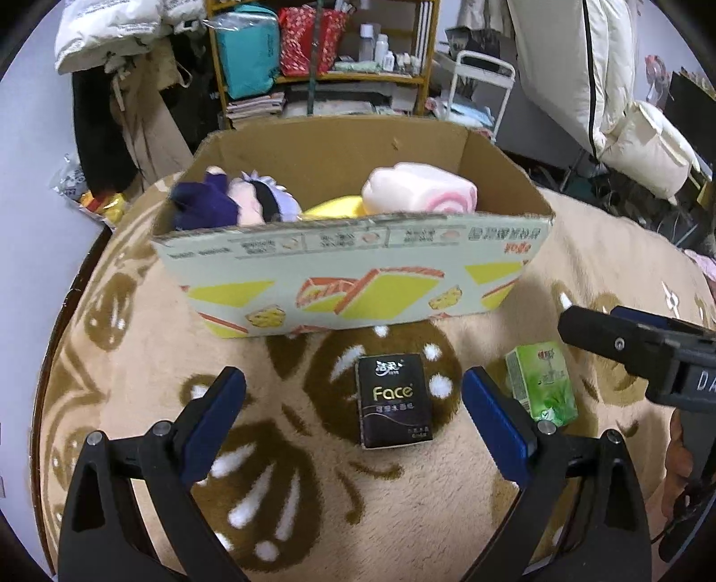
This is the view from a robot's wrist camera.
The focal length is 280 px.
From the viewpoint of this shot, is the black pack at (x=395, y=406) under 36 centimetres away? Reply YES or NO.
YES

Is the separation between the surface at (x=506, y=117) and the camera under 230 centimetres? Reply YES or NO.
YES

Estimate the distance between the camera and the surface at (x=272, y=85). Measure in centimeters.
Around 67.3 centimetres

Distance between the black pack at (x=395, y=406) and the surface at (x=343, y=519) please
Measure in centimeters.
Around 9.2 centimetres

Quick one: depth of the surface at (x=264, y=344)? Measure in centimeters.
Around 20.1 centimetres

